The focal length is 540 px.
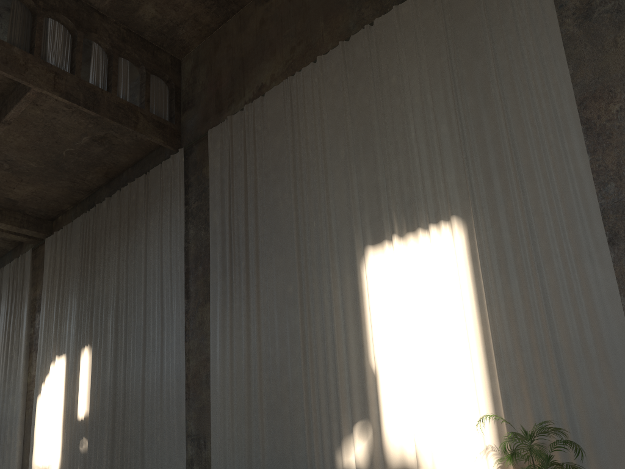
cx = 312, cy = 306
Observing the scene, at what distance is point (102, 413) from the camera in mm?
13869

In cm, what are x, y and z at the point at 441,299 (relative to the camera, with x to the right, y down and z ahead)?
(192, -11, 799)

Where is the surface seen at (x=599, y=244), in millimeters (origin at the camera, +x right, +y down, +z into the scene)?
(3594, -783, 6728)

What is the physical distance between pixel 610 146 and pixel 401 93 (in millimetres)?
3539

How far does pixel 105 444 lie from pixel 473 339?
1003 cm

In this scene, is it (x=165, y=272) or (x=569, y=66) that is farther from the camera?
(x=165, y=272)

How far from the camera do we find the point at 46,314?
17155 mm

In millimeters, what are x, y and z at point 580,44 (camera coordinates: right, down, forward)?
(3709, -3640, 7434)

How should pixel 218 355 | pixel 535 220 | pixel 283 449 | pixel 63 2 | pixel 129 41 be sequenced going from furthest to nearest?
1. pixel 129 41
2. pixel 63 2
3. pixel 218 355
4. pixel 283 449
5. pixel 535 220

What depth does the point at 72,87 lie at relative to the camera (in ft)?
38.5

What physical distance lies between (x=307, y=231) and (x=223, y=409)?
13.0ft

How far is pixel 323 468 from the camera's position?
8945 mm

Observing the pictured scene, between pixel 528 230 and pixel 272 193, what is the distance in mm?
5346

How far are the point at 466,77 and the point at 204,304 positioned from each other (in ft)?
23.1

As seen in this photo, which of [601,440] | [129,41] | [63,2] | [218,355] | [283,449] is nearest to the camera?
[601,440]

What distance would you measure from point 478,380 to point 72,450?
11.7 metres

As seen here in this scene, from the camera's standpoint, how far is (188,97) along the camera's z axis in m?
13.9

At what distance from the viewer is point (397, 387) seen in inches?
325

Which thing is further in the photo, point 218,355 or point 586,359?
point 218,355

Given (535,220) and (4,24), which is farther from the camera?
(4,24)

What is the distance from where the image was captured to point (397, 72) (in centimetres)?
928

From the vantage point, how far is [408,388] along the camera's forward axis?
8208 mm

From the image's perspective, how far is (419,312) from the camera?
8.24 m
